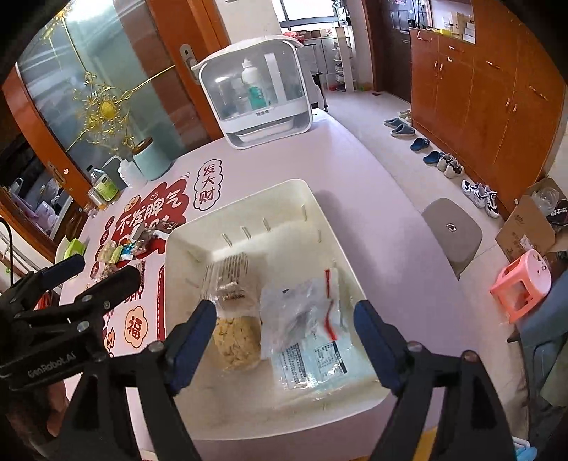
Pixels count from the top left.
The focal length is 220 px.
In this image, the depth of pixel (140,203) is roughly 59.2 cm.
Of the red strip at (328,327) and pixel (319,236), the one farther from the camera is pixel (319,236).
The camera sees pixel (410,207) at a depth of 34.6 cm.
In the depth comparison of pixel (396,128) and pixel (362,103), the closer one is pixel (396,128).
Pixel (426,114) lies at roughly 137.3 cm from the camera.
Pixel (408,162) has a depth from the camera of 141.1 cm.
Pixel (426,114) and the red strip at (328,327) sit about 209.1 cm from each other.
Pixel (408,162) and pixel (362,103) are 131.0 cm apart.
